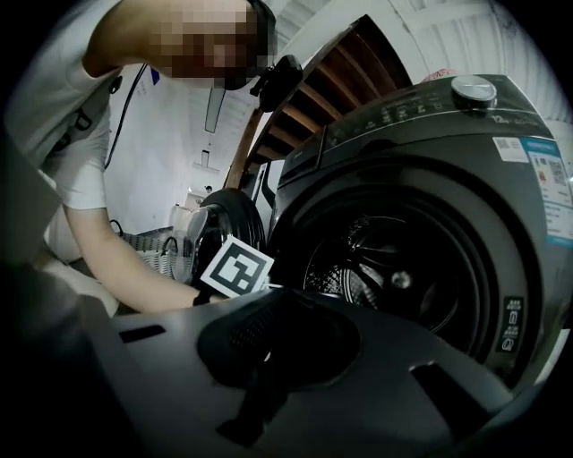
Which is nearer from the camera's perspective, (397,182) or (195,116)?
(397,182)

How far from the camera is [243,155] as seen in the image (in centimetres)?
159.6

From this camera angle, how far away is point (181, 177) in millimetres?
3142

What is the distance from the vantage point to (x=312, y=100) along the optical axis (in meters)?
1.047

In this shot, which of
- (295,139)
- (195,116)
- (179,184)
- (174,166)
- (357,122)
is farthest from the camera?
(179,184)

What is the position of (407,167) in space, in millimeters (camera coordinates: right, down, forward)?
(146, -68, 124)

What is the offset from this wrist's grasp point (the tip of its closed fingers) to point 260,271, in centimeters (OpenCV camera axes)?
(-2.5, 0.5, 4.8)

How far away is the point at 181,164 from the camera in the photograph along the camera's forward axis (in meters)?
2.748

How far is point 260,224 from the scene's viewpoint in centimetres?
39.6

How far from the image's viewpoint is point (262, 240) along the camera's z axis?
385mm

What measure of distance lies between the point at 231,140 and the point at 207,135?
0.627 metres

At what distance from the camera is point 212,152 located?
133.04 inches

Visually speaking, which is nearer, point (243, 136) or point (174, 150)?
point (243, 136)

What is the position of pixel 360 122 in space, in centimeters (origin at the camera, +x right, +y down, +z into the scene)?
(12.8, -17.9, 18.7)

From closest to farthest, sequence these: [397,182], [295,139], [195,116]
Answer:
[397,182] → [295,139] → [195,116]

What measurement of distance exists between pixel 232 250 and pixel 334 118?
5.558 feet

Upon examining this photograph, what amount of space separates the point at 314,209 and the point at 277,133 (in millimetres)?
1450

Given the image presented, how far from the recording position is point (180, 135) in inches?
78.04

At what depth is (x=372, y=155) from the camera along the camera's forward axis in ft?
0.533

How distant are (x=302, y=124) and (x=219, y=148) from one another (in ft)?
9.530

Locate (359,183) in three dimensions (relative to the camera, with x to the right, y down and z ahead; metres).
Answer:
(0.109, -0.060, 0.187)

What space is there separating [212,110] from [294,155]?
228.3 centimetres

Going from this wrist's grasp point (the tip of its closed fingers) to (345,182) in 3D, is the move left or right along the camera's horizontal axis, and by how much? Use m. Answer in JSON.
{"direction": "right", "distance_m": 0.101}

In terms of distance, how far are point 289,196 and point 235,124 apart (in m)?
2.952

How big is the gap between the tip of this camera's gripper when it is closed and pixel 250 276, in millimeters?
58

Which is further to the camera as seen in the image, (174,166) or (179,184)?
(179,184)
